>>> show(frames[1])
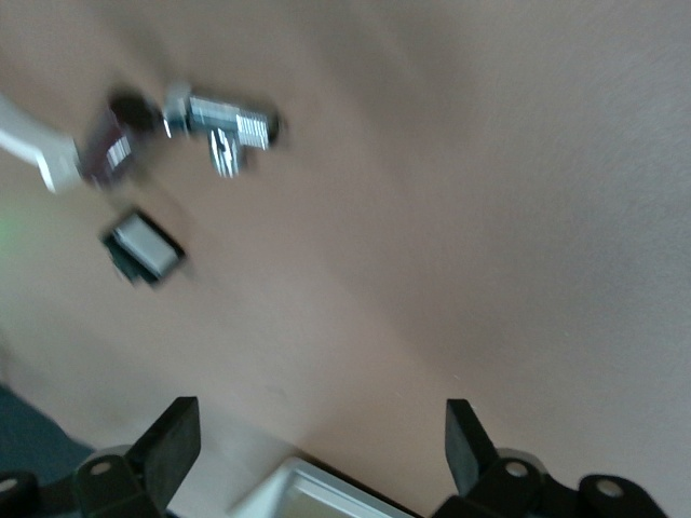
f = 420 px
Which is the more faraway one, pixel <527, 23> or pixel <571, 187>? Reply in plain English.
Pixel <571, 187>, by depth.
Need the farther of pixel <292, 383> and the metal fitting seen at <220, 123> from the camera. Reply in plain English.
It would be pixel <292, 383>.
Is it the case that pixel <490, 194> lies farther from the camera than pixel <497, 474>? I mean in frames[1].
yes
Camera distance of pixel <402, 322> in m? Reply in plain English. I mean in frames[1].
It's about 0.293 meters away.
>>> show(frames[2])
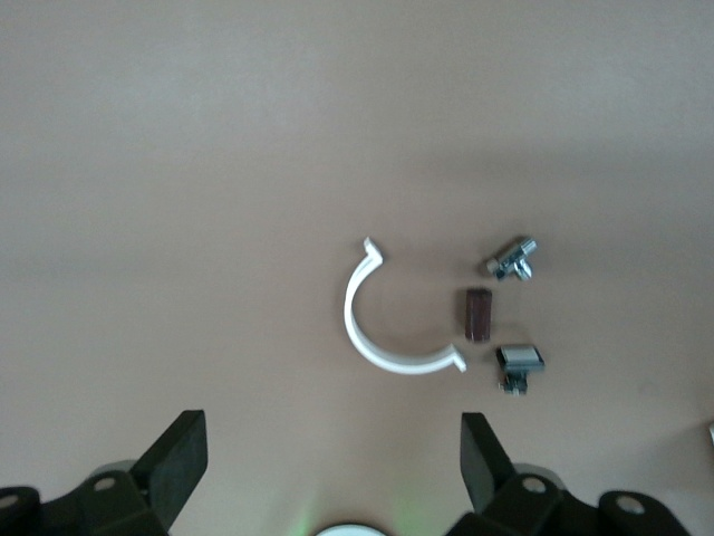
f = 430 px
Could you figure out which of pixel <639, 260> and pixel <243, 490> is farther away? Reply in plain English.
Pixel <243, 490>, by depth.
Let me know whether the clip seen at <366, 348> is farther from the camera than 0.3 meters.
yes
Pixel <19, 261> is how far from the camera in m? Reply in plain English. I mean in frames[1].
That's 0.393 meters.
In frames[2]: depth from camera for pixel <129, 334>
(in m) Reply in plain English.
Approximately 0.550 meters.
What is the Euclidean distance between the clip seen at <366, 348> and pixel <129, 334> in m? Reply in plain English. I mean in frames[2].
It comes to 0.304 meters.
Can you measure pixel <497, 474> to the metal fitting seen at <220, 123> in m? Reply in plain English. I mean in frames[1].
approx 0.201 meters
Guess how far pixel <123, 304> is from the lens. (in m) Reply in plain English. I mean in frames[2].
Looks like 0.536 meters.
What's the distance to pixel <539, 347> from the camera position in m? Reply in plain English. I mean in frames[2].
0.547 meters, roughly.
